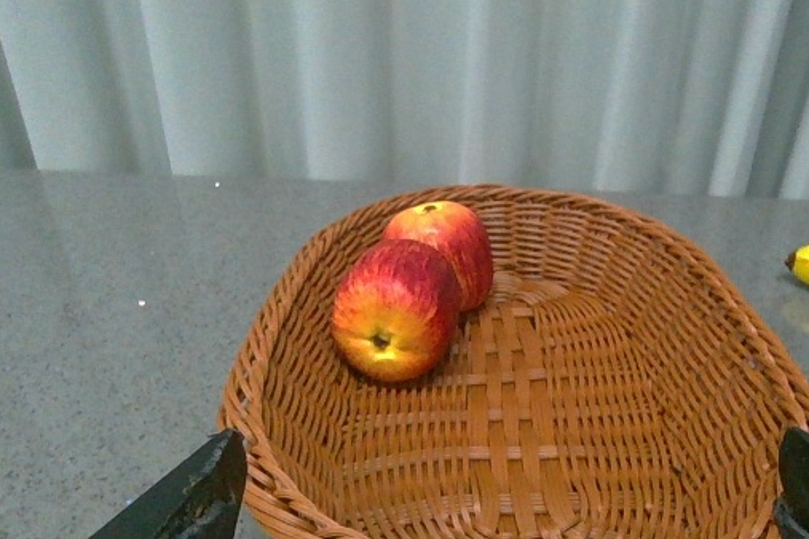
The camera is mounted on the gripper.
Operator: What's the depth of the apple basket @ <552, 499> in this frame?
A: 27.5 cm B: 73.7 cm C: 45.0 cm D: 16.8 cm
Robot: A
Operator: What's the depth of the red apple @ <450, 225> in this frame?
A: 10.1 cm B: 70.9 cm C: 19.4 cm D: 37.1 cm
Robot: D
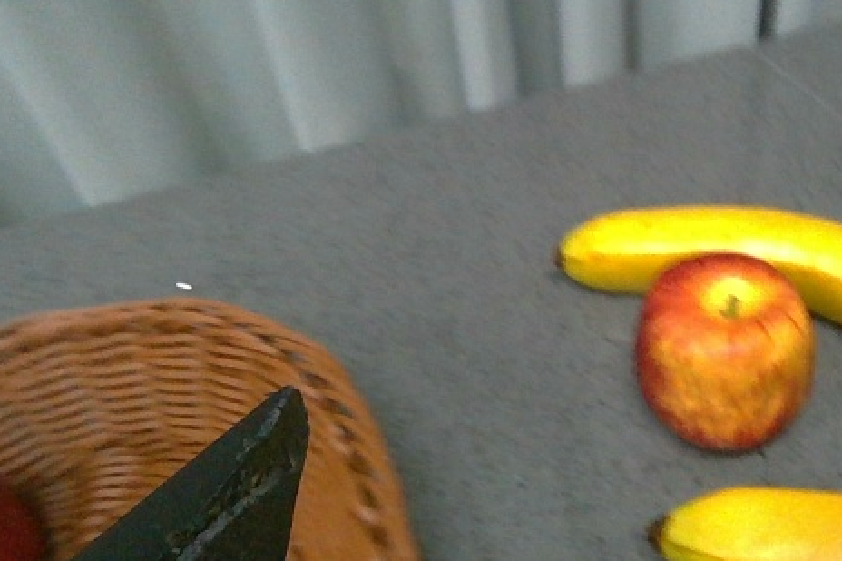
Operator: What's the depth of the long banana @ <824, 552> in this frame?
A: 22.9 cm B: 12.1 cm
Robot: A
Operator: What's the depth of the apple basket @ <82, 403> in this frame?
A: 13.0 cm B: 8.7 cm C: 29.0 cm D: 19.4 cm
Robot: C
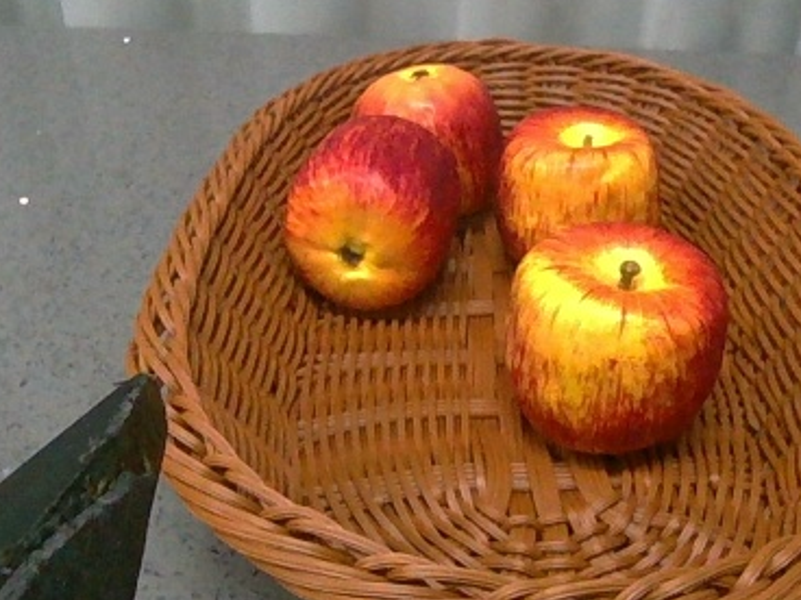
Operator: What's the depth of the red apple @ <445, 96> in this frame?
A: 11.2 cm B: 67.6 cm C: 37.2 cm D: 20.4 cm
Robot: C
Operator: What's the depth of the apple basket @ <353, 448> in this frame?
A: 47.7 cm B: 81.7 cm C: 27.9 cm
Robot: C
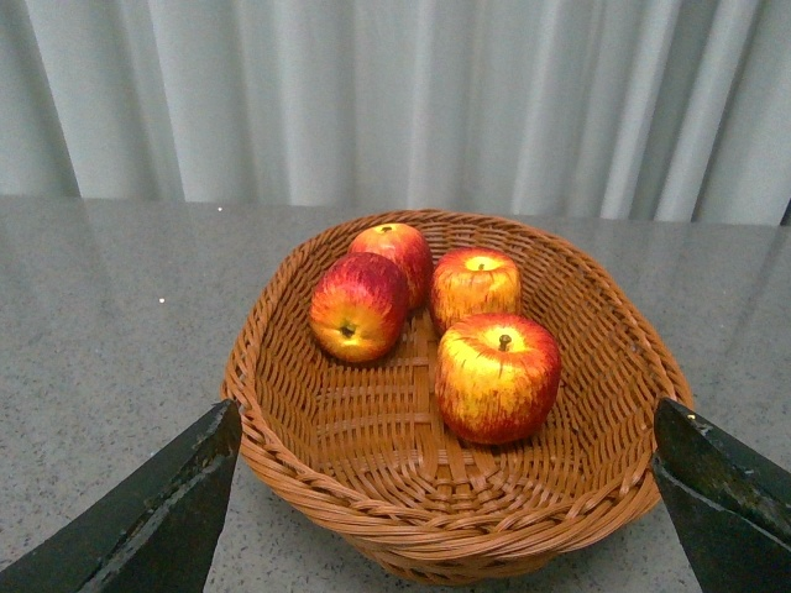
Operator: What's the depth of the apple basket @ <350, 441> in this frame?
A: 6.3 cm B: 13.3 cm C: 59.2 cm D: 28.0 cm
Robot: D
Operator: What's the depth of the red apple @ <476, 278> in this frame?
A: 49.1 cm B: 33.3 cm
Robot: B
